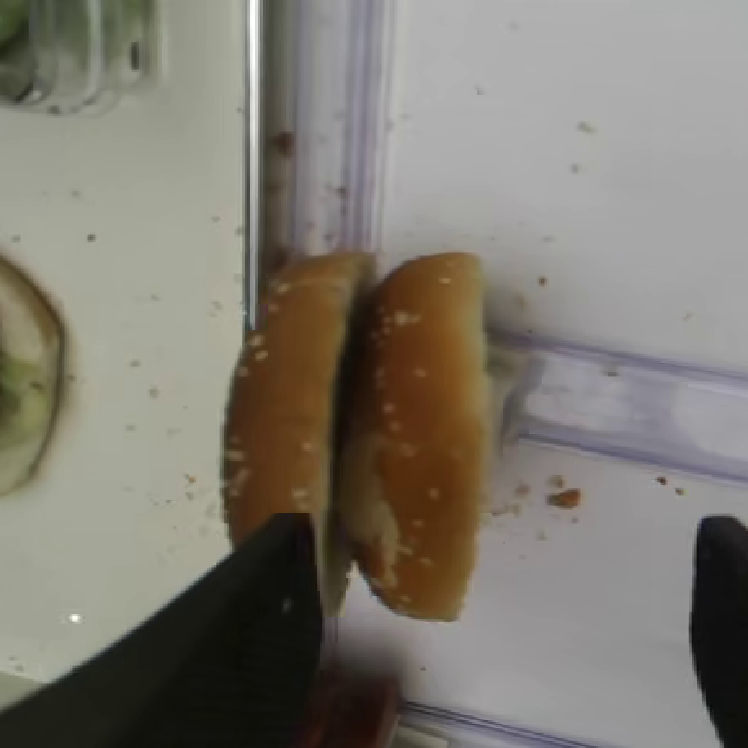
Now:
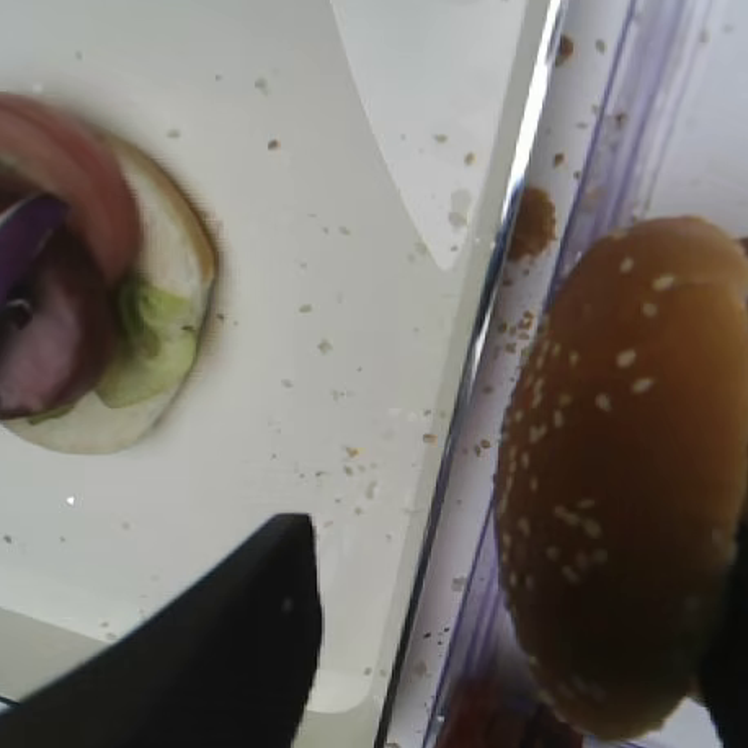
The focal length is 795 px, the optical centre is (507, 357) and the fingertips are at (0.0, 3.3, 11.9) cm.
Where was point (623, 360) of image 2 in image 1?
[254, 342]
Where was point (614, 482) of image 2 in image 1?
[251, 424]
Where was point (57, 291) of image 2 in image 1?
out of view
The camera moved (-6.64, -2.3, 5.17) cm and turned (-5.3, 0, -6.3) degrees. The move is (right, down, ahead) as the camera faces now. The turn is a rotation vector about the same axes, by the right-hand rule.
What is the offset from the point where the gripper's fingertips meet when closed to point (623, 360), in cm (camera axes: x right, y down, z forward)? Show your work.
In image 1: (254, 342)
Lens distortion: small
Corrected for the turn = (254, 342) rotated by (5.3, 0, 6.3) degrees = (259, 240)
Shift in x = 259 - 623 = -364 px
Pixels from centre = 259 - 507 = -248 px
Depth = (focal length * move right - pixels from centre * move ahead) / shift = (795 * (-6.64) - (-248) * 5.17) / (-364) = (-5278.8 - (-1282.16)) / (-364) = -3996.64 / (-364) = 11.0 cm
Right of the camera = (x - centre x) * depth / focal length = (623 - 507) * 11.0 / 795 = 1.6 cm
Down from the camera = (y - centre y) * depth / focal length = (360 - 357) * 11.0 / 795 = 0.0 cm
From the fingertips = (right, down, depth) - fingertips = (1.6, 0.0, 11.0) - (0.0, 3.3, 11.9) = (1.6, -3.3, -0.9) cm
Between the fingers? no
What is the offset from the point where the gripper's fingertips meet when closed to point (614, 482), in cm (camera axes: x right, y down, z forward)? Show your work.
In image 1: (251, 424)
Lens distortion: small
Corrected for the turn = (251, 424) rotated by (5.3, 0, 6.3) degrees = (250, 322)
Shift in x = 250 - 614 = -364 px
Pixels from centre = 250 - 507 = -257 px
Depth = (focal length * move right - pixels from centre * move ahead) / shift = (795 * (-6.64) - (-257) * 5.17) / (-364) = (-5278.8 - (-1328.69)) / (-364) = -3950.11 / (-364) = 10.9 cm
Right of the camera = (x - centre x) * depth / focal length = (614 - 507) * 10.9 / 795 = 1.5 cm
Down from the camera = (y - centre y) * depth / focal length = (482 - 357) * 10.9 / 795 = 1.7 cm
From the fingertips = (right, down, depth) - fingertips = (1.5, 1.7, 10.9) - (0.0, 3.3, 11.9) = (1.5, -1.6, -1.0) cm
Between the fingers? no
